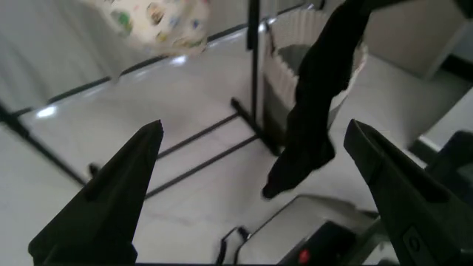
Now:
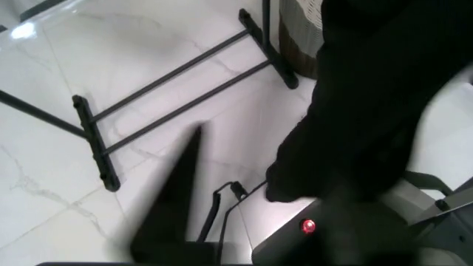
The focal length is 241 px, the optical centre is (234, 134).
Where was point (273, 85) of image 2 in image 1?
[260, 154]
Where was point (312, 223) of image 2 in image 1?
[306, 254]
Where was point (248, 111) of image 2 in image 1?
[242, 175]
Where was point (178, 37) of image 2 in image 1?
[182, 117]
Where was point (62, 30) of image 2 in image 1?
[82, 111]
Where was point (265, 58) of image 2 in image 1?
[253, 134]
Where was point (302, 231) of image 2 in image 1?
[299, 262]
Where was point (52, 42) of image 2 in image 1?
[73, 120]
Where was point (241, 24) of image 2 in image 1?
[232, 109]
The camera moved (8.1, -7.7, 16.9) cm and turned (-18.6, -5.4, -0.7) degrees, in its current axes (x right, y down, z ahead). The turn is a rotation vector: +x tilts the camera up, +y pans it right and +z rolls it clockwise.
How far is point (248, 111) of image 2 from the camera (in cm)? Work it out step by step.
In image 1: (242, 175)
Lens distortion: small
With the camera's turn undone = (242, 175) rotated by (18.6, 5.4, 0.7) degrees = (265, 96)
Disparity in x = 265 - 248 = 17 px
Pixels from centre = 265 - 234 = 31 px
Depth = (focal length × move right - pixels from centre × move ahead) / disparity = (241 × 8.1 - 31 × 16.9) / 17 = (1952.1 - 523.9) / 17 = 1428.2 / 17 = 84.0 cm
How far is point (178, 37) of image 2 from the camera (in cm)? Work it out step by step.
In image 1: (182, 117)
Lens distortion: small
With the camera's turn undone = (182, 117) rotated by (18.6, 5.4, 0.7) degrees = (203, 34)
Disparity in x = 203 - 178 = 25 px
Pixels from centre = 203 - 234 = -31 px
Depth = (focal length × move right - pixels from centre × move ahead) / disparity = (241 × 8.1 - (-31) × 16.9) / 25 = (1952.1 - (-523.9)) / 25 = 2476 / 25 = 99.0 cm
